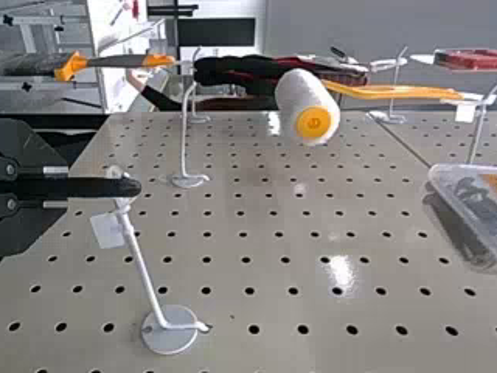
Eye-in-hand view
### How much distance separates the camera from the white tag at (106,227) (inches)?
6.7 in

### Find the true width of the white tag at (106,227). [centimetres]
1.3 cm

